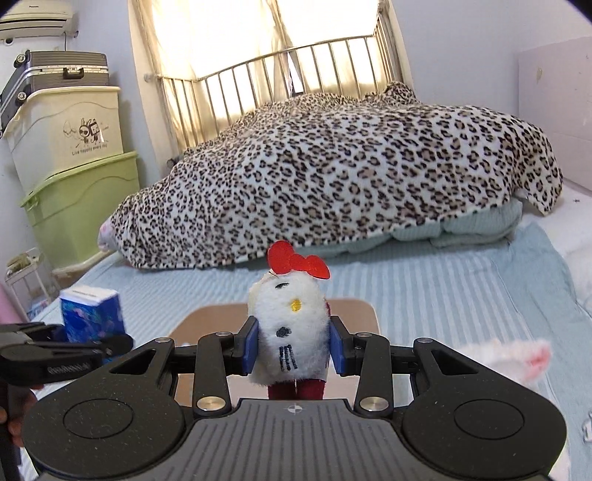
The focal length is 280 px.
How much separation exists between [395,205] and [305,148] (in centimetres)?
25.5

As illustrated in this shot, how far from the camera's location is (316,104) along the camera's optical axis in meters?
1.27

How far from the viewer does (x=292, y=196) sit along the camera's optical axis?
0.64 metres

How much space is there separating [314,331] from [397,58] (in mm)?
1544

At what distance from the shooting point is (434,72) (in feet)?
2.96

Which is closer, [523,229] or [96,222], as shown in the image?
[523,229]

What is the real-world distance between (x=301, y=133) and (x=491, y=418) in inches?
28.66

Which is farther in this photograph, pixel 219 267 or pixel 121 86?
pixel 121 86

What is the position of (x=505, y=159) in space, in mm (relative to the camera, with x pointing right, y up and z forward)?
(479, 227, 462)

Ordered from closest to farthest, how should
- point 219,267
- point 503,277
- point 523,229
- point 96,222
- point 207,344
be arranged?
point 207,344
point 503,277
point 523,229
point 219,267
point 96,222

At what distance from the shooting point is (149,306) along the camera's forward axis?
679 millimetres

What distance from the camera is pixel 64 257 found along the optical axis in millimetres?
1005

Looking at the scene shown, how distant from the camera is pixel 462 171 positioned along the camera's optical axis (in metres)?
0.51

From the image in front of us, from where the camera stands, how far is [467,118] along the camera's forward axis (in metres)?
0.49

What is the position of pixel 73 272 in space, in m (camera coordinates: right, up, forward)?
(-1.044, -0.059, 0.993)

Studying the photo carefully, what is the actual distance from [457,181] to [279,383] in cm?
59.5

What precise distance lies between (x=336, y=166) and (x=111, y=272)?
0.98 m

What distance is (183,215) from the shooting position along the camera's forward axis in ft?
2.58

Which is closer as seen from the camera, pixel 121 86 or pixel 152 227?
pixel 152 227

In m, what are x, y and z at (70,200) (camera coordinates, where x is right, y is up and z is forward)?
(-1.028, 0.270, 0.933)

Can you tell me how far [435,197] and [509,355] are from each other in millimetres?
440

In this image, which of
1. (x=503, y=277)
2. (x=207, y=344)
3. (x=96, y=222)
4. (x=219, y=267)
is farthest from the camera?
(x=96, y=222)

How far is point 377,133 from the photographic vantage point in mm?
583
